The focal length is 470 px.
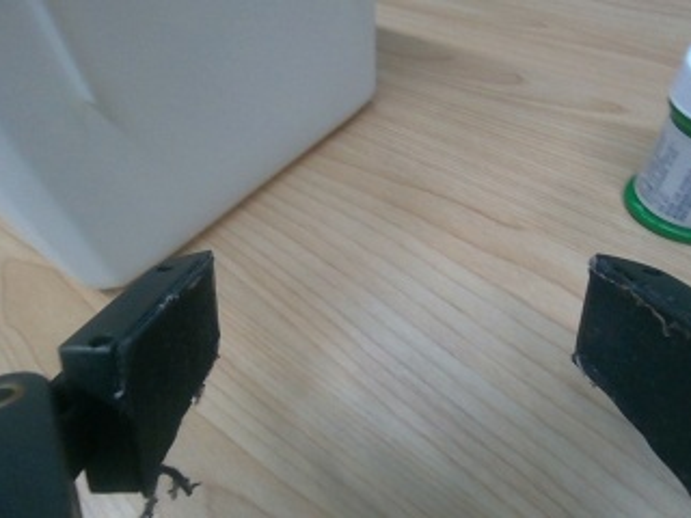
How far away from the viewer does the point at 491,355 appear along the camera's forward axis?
5.41 inches

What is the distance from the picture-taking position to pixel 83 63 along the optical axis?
0.373 ft

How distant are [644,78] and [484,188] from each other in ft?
0.385

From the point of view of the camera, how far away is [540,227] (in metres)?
0.168

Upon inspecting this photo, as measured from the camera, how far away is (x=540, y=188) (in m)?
0.181

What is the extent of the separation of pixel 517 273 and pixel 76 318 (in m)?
0.149

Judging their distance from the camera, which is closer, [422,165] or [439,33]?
[422,165]

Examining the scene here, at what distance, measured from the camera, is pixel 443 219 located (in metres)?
0.175

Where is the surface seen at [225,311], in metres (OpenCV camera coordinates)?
(-0.040, 0.018, 0.156)

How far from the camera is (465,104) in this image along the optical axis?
22.3cm

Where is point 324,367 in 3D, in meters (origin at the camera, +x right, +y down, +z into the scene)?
(-0.006, 0.032, 0.139)

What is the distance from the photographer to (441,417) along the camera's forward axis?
12.6 cm

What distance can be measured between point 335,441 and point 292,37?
134mm

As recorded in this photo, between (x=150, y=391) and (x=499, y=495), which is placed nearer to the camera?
(x=150, y=391)

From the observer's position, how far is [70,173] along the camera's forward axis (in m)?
0.125

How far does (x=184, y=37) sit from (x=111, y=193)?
4.9 centimetres

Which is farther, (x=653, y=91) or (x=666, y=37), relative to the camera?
(x=666, y=37)

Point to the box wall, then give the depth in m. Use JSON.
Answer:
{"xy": [165, 98], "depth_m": 0.136}
